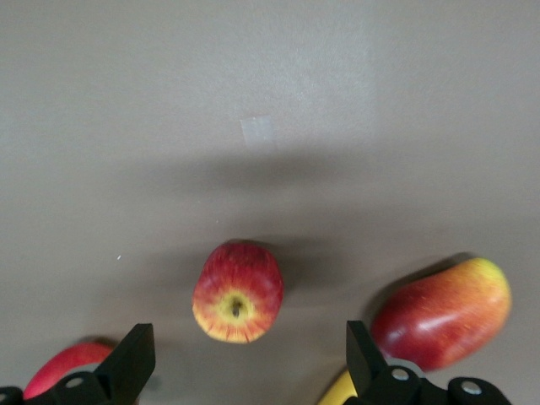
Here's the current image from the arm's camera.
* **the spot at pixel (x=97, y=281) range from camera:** 29 cm.
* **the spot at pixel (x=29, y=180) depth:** 27 cm.
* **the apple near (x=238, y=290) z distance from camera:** 23 cm.
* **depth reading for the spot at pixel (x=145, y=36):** 24 cm.
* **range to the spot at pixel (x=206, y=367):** 32 cm.
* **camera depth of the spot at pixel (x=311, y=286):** 29 cm.
